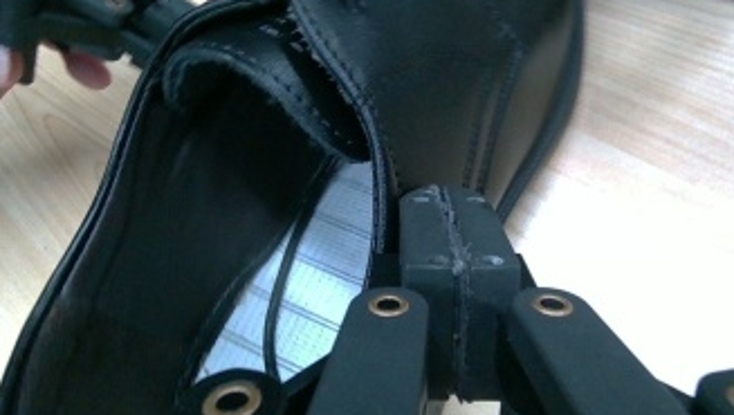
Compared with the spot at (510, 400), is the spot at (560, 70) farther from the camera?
yes
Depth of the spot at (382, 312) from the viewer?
73 mm
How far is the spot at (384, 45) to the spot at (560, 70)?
103 mm
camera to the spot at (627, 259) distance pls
155 mm
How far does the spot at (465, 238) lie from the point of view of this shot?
88 mm
